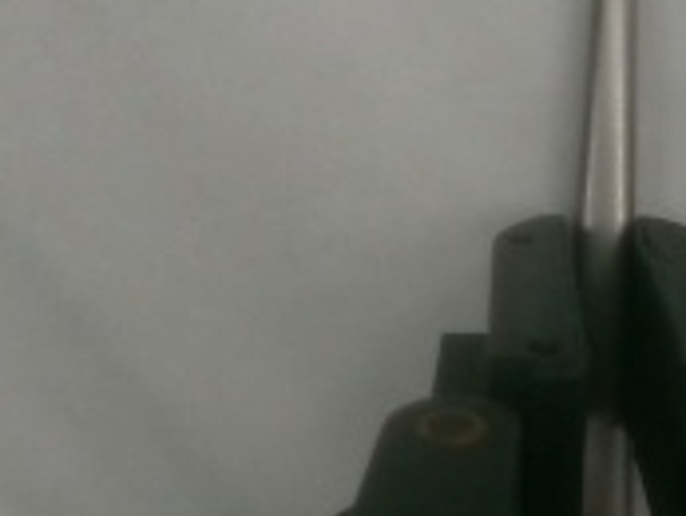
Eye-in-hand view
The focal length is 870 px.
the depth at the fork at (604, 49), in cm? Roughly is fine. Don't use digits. Ten centimetres.
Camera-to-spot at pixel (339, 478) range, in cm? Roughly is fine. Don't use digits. Twelve centimetres.
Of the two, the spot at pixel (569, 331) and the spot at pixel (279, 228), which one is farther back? The spot at pixel (279, 228).
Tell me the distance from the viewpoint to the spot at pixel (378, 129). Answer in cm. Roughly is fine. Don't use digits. Eleven centimetres.
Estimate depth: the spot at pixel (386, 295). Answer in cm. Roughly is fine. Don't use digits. Eleven centimetres.
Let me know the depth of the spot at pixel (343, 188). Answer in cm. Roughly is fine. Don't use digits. Eleven centimetres.
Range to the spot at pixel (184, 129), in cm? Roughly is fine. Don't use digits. Twelve centimetres.
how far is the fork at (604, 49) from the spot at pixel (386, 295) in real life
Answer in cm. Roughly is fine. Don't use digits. Four centimetres.
